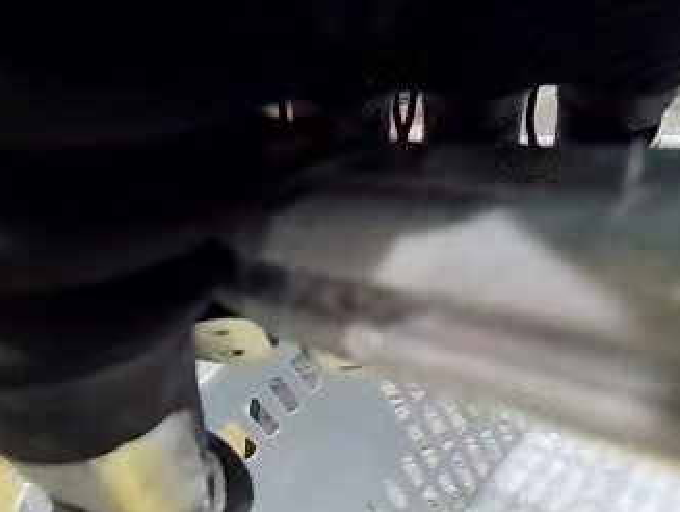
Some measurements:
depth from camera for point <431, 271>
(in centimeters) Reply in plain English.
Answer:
The depth at point <431, 271> is 6.1 cm.
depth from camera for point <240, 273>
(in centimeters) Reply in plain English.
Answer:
The depth at point <240, 273> is 7.6 cm.
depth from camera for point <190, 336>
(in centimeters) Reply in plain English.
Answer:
The depth at point <190, 336> is 7.3 cm.
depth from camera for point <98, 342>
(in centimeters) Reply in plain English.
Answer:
The depth at point <98, 342> is 6.3 cm.
